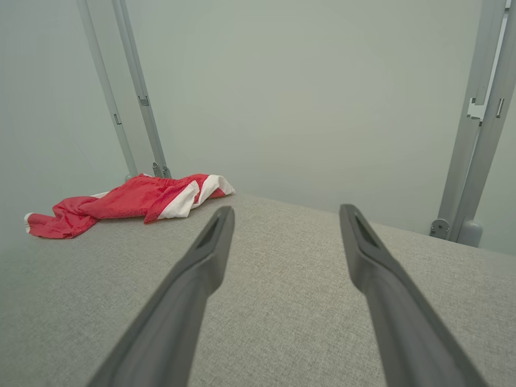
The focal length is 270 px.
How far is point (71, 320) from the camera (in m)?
0.254
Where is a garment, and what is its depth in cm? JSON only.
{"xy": [132, 201], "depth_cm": 41.8}
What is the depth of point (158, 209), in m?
0.398
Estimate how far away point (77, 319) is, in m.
0.254
